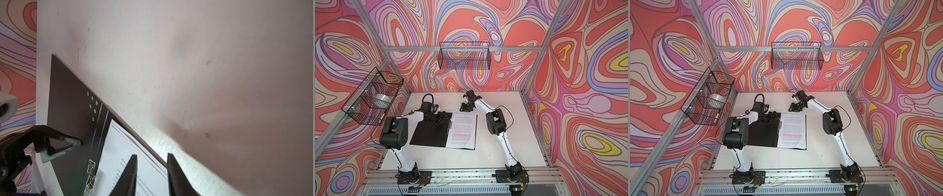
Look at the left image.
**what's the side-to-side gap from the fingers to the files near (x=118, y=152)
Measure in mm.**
Left by 44 mm.

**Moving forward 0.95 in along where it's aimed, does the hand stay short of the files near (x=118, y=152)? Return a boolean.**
True

